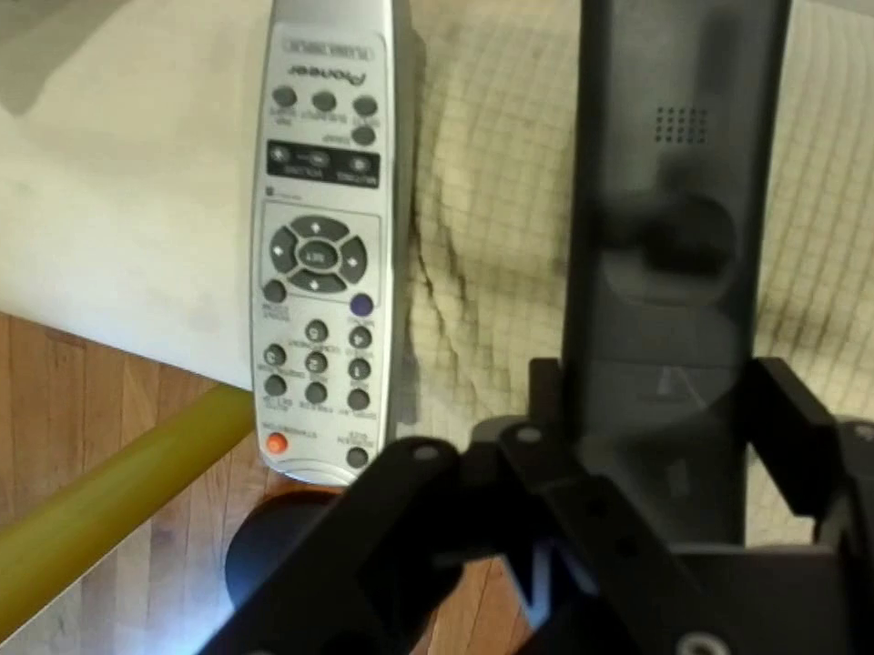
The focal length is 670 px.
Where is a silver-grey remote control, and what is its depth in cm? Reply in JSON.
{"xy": [323, 256], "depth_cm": 20.3}
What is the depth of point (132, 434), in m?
1.123
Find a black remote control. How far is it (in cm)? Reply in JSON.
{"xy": [671, 301], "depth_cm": 16.6}
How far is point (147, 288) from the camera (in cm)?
24.8
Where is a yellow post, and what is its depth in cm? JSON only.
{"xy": [96, 518], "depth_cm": 53.6}
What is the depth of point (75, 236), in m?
0.243
